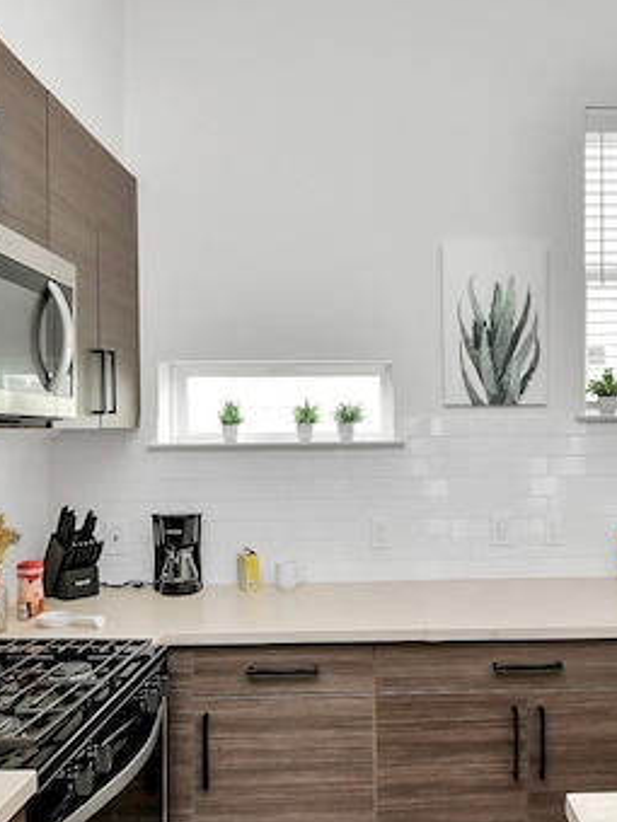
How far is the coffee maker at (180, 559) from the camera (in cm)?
286.1
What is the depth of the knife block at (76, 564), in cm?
279.7
